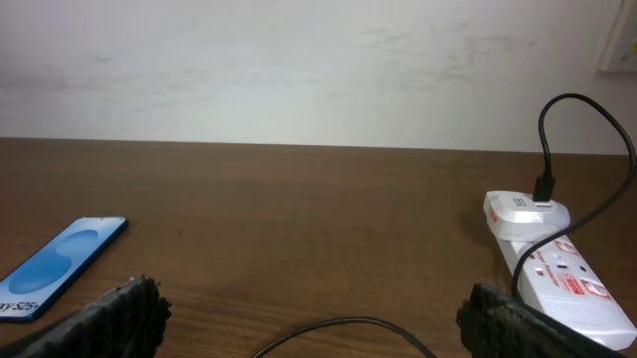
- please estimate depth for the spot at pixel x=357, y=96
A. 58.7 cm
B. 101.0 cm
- A. 58.7 cm
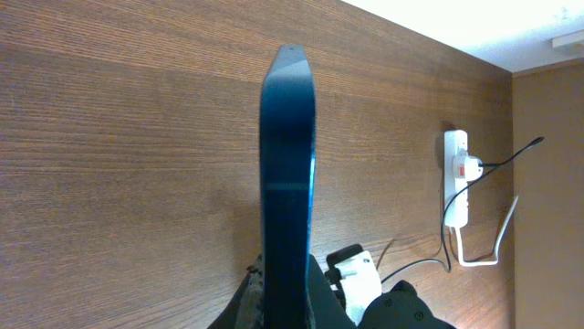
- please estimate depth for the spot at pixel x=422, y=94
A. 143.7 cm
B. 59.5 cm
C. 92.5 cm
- B. 59.5 cm
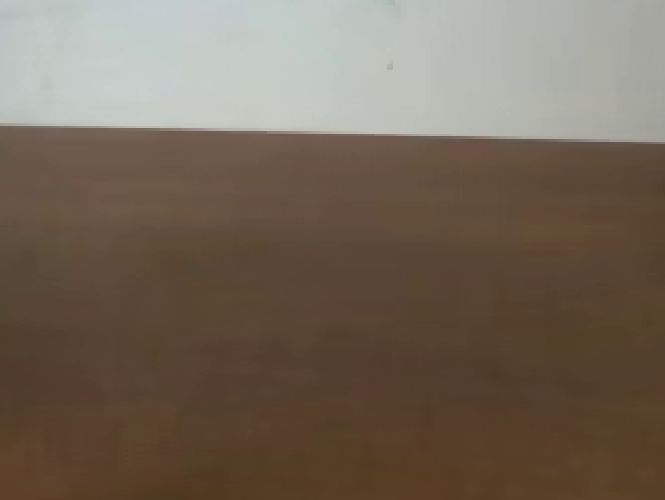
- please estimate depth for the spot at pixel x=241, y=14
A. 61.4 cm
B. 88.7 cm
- A. 61.4 cm
